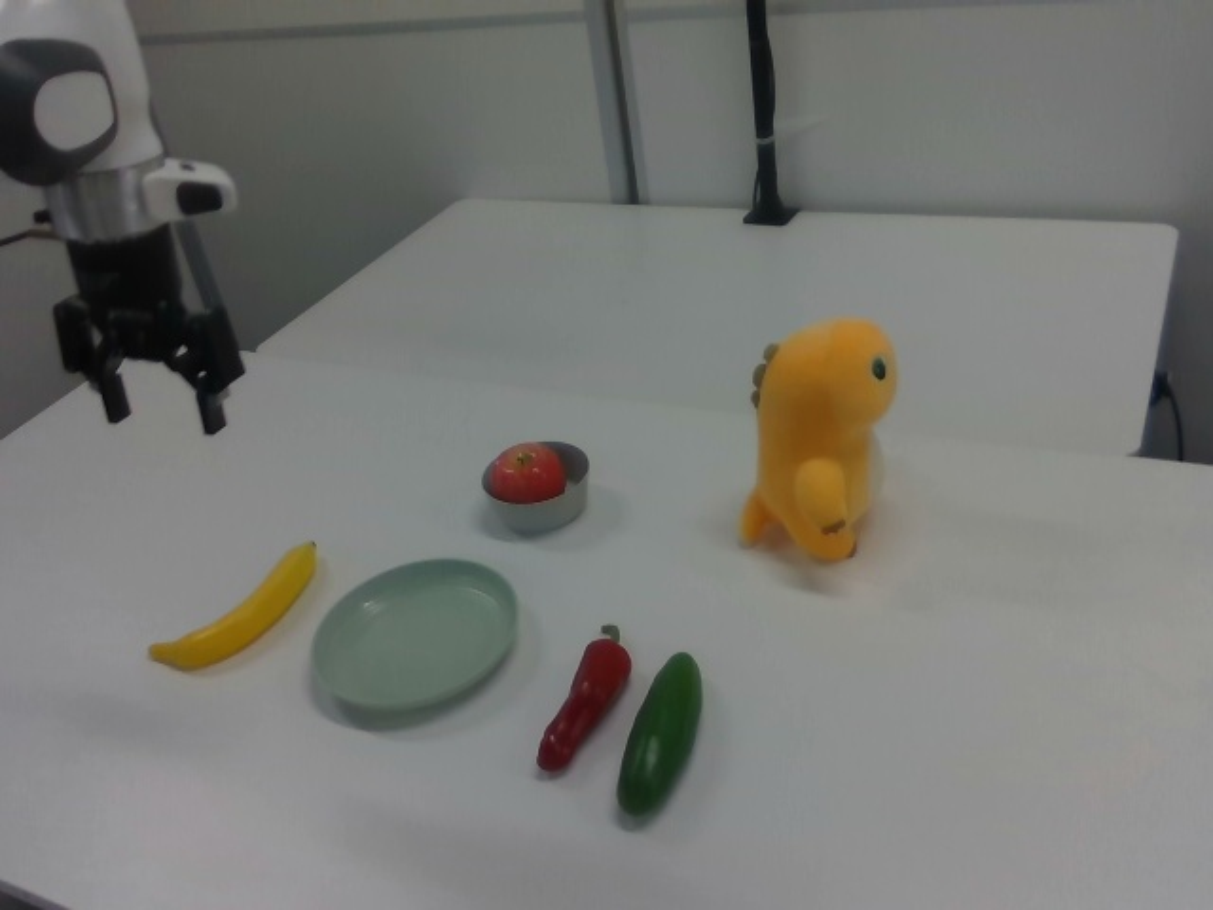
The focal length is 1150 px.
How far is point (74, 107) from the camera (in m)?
0.736
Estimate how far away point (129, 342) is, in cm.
90.0
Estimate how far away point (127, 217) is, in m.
0.827
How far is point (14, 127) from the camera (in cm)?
70.4
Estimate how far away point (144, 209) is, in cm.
83.4
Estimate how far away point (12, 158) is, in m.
0.712
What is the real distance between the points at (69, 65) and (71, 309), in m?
0.237
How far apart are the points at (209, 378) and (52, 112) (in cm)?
23.5
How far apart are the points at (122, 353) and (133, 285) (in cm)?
7.9
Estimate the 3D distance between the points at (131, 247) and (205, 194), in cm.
6.6
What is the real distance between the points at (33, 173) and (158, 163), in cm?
12.2
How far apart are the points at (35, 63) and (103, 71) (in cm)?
5.5
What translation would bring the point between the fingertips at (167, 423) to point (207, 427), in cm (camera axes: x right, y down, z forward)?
4.2, 0.4, -2.7
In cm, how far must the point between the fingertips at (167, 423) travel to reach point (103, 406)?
5.6
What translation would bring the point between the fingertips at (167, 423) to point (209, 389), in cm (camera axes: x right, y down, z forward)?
4.8, -2.6, -4.1
